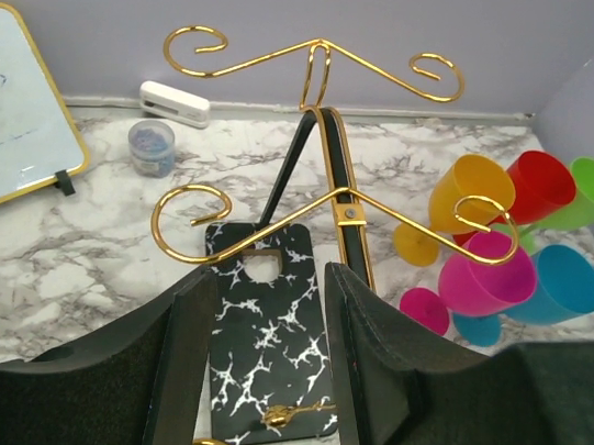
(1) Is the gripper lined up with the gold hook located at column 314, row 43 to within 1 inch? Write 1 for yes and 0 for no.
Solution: 0
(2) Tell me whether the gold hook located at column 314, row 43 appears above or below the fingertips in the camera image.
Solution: Above
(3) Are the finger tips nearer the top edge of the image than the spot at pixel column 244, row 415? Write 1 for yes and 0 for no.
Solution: 1
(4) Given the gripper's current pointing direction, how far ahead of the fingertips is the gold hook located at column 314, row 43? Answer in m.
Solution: Approximately 0.260 meters
